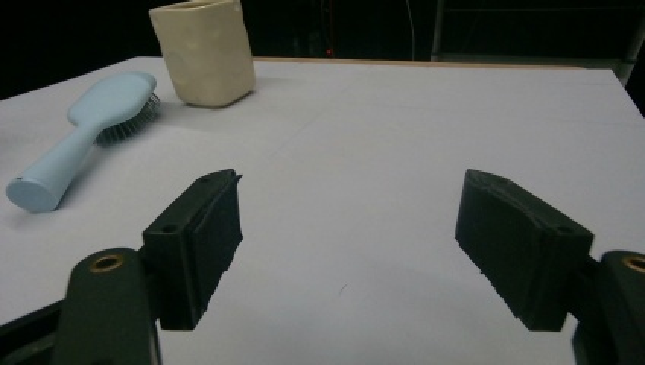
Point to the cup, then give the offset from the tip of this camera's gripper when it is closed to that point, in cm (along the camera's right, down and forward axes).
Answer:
[204, 50], offset (-13.2, -14.5, 23.3)

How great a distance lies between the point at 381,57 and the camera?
5.846 ft

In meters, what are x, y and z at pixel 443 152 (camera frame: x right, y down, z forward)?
(0.096, -0.023, 0.262)

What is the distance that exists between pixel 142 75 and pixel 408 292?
37.2cm

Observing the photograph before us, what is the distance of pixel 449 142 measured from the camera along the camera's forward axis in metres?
0.275

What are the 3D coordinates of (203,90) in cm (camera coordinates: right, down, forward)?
(-13.4, -10.4, 37.2)

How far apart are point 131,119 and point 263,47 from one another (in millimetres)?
1625

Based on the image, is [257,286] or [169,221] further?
[257,286]

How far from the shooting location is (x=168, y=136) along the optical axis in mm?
337

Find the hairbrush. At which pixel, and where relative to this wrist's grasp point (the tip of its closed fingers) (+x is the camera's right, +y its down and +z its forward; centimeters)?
[84, 137], offset (-21.3, -4.5, 17.0)

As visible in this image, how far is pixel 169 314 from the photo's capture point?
0.230 feet

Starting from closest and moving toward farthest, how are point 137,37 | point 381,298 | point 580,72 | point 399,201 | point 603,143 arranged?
1. point 381,298
2. point 399,201
3. point 603,143
4. point 580,72
5. point 137,37

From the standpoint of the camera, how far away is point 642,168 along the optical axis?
0.735ft

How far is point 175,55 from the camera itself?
35.9 cm

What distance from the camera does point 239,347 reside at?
0.462 ft

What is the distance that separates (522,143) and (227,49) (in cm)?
30.5

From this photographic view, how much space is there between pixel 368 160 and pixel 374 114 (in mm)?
92

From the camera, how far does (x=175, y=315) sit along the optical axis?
0.231 ft

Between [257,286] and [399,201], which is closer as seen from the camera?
[257,286]
